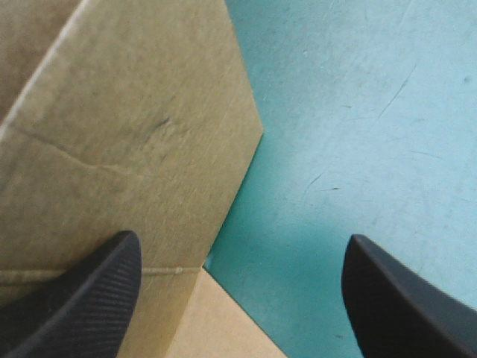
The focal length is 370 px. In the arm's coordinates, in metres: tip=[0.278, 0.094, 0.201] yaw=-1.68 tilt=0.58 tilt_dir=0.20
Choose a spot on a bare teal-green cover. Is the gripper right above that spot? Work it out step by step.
Bare teal-green cover: at (358, 112)
Spot straight below the gripper: (274, 245)
Error right in the picture ≈ 0.055 m
Error up in the picture ≈ 0.087 m
Picture right, in the arm's axes = (cos(yaw), sin(yaw)) = (cos(-1.68), sin(-1.68)) = (-0.109, -0.994)
Picture up, in the arm's axes = (-sin(yaw), cos(yaw)) = (0.994, -0.109)
Move = error right × picture right + error up × picture up = 0.055 × (-0.109, -0.994) + 0.087 × (0.994, -0.109) = (0.080, -0.064) m
Target = tip + move = (0.278, 0.094) + (0.080, -0.064) = (0.358, 0.030) m
Distance to move = √(0.080² + (-0.064)²) = 0.102 m
Lined up (within 0.02 m)? 0.102 ≥ 0.02, so no
